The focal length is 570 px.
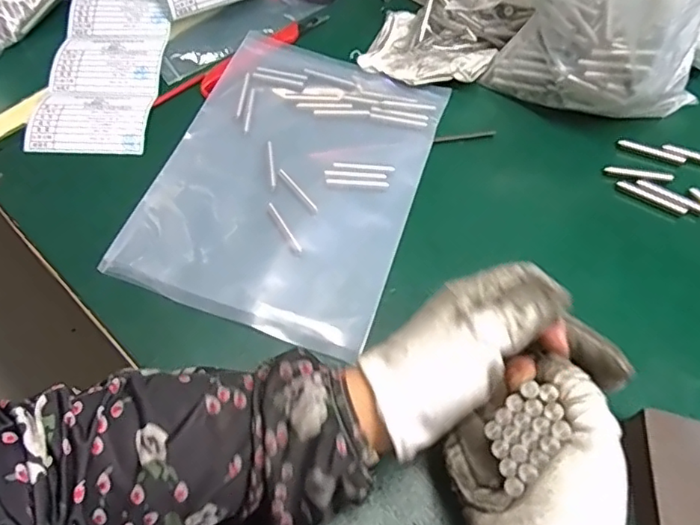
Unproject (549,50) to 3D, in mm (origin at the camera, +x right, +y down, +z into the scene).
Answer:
(155, -170, 457)

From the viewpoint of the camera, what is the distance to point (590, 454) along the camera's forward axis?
0.28 metres

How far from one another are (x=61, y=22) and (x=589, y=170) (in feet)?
1.70

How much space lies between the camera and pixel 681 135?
508 millimetres

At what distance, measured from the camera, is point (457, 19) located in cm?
51.6

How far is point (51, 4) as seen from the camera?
1.762 ft

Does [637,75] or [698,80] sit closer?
[637,75]

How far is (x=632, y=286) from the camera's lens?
430 mm

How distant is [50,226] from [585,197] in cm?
41.9

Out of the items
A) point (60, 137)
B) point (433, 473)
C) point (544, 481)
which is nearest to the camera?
point (544, 481)

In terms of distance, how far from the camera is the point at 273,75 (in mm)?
494

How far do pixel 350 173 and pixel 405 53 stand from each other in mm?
160

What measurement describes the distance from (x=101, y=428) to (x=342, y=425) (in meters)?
0.12

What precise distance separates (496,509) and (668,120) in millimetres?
388

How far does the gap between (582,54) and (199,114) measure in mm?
307

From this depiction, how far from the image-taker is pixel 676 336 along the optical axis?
40.8 centimetres

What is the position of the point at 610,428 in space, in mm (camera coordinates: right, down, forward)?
(117, 74, 289)

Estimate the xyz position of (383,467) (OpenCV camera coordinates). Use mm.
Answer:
(16, 116, 348)

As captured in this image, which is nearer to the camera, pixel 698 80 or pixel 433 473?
pixel 433 473

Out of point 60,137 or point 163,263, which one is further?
point 60,137

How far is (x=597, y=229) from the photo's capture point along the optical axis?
454 millimetres

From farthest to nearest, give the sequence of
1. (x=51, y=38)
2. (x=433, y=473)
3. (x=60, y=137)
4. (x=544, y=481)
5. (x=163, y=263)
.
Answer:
1. (x=51, y=38)
2. (x=60, y=137)
3. (x=163, y=263)
4. (x=433, y=473)
5. (x=544, y=481)

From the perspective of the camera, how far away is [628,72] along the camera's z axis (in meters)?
0.43
